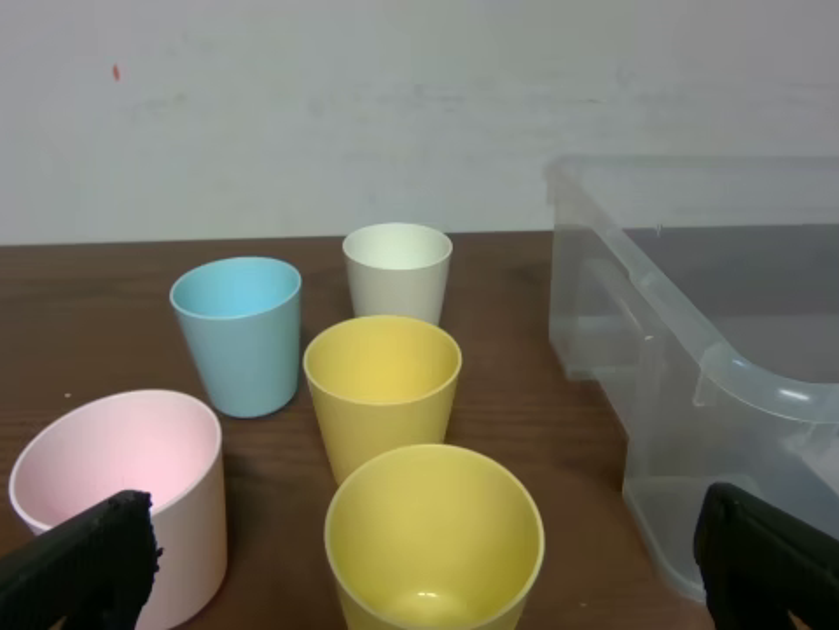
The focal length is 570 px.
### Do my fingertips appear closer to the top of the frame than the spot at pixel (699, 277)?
No

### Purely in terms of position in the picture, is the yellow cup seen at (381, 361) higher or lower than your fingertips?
Higher

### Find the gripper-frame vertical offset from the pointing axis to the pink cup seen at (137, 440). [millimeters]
Down 92 mm

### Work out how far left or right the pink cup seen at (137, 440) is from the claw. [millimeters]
Left 126 mm

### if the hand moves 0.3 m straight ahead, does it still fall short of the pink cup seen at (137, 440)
No

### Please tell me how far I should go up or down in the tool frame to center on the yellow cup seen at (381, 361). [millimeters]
Down 90 mm

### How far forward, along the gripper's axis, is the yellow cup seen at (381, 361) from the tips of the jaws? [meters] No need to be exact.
About 0.20 m

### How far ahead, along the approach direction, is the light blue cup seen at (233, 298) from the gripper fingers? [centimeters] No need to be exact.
About 26 cm

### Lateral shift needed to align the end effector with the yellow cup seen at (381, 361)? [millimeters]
Left 18 mm

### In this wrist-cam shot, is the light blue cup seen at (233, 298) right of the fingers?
No

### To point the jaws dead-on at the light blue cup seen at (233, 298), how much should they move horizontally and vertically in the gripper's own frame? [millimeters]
Left 116 mm, then down 78 mm

